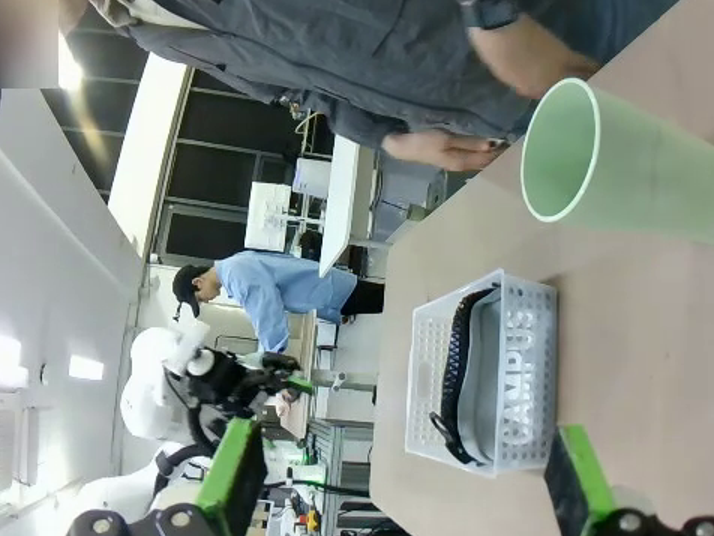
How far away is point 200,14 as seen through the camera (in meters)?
0.58

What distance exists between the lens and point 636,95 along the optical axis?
476mm

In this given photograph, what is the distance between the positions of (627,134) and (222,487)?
0.868 feet

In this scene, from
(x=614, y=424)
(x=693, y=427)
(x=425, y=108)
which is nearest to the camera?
(x=693, y=427)

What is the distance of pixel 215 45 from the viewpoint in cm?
64.4

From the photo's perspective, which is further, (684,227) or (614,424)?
(614,424)

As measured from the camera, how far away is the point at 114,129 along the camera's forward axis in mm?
4799

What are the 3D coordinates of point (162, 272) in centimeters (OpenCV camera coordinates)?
(-209.3, 4.6, 564.9)

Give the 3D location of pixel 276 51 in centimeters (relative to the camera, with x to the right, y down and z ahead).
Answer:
(-9.7, -26.1, 62.3)

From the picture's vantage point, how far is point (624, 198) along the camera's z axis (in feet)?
0.92

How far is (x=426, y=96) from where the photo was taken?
663 mm

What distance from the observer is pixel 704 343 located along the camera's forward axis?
37.3cm

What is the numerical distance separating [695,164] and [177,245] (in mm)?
5679

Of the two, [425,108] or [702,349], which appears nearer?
[702,349]

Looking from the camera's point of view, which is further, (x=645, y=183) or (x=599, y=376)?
(x=599, y=376)

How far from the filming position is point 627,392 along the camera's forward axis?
47.7cm

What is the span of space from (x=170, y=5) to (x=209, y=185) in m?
5.05

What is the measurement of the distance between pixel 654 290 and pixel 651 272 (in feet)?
0.06

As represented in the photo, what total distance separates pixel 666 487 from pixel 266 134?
5324 millimetres

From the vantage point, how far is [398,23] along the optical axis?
0.56m

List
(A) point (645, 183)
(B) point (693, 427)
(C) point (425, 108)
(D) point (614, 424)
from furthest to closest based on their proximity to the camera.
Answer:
(C) point (425, 108), (D) point (614, 424), (B) point (693, 427), (A) point (645, 183)

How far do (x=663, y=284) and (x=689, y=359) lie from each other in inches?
2.96

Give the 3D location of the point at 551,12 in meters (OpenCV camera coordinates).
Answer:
(0.222, -0.293, 0.555)
